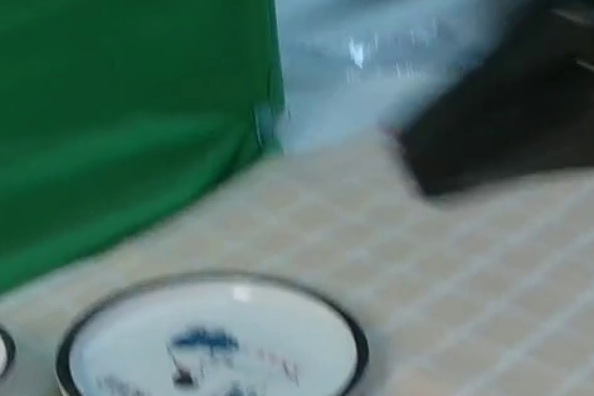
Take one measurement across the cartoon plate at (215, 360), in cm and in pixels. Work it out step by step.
Actual size: about 18.5 cm
Opposite edges: (57, 363), (368, 363)
Size in the image = 368 - 57 = 311 px
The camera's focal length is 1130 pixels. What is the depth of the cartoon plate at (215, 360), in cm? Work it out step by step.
Depth = focal length * actual size / size in the image = 1130 * 18.5 / 311 = 67.2 cm
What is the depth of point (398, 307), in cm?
77.5
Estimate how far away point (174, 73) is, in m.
0.896
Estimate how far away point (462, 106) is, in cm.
35.0
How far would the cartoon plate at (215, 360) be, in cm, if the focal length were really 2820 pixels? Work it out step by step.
Depth = focal length * actual size / size in the image = 2820 * 18.5 / 311 = 167.7 cm
